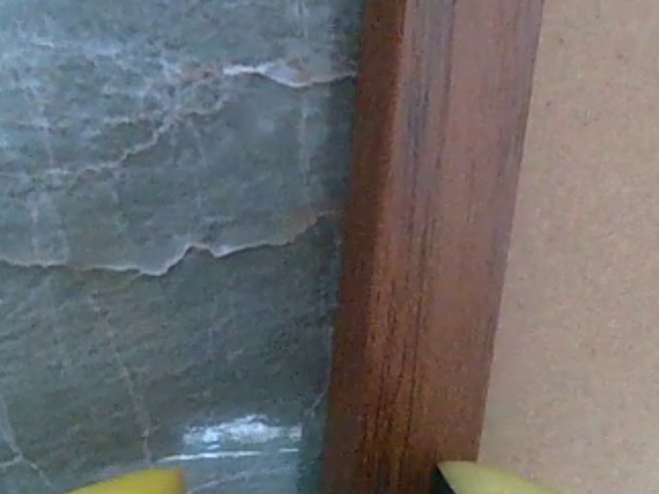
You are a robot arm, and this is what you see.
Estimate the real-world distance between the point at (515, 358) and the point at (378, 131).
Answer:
Just about 3.9 cm.
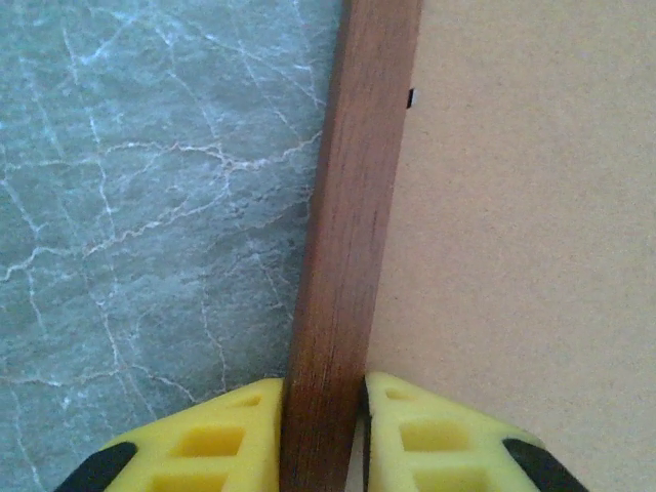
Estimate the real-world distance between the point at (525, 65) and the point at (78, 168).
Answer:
Just about 11.3 cm.
